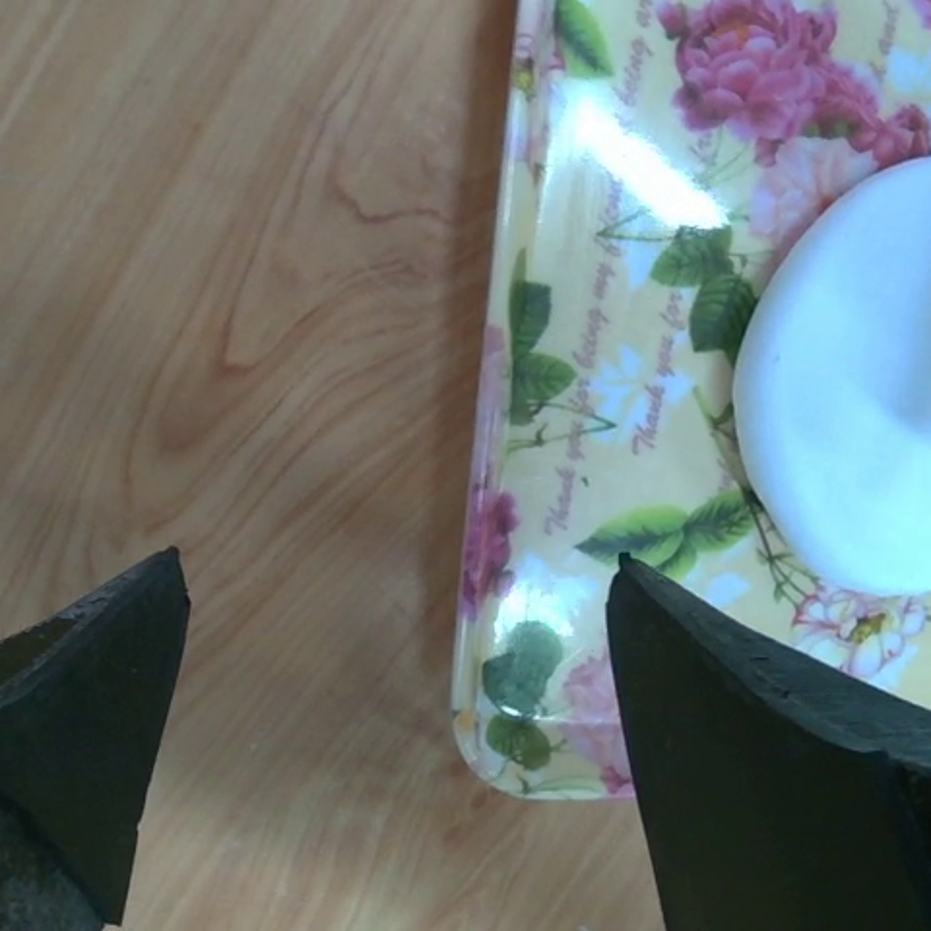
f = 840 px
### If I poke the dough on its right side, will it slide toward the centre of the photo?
Yes

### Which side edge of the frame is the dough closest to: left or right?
Right

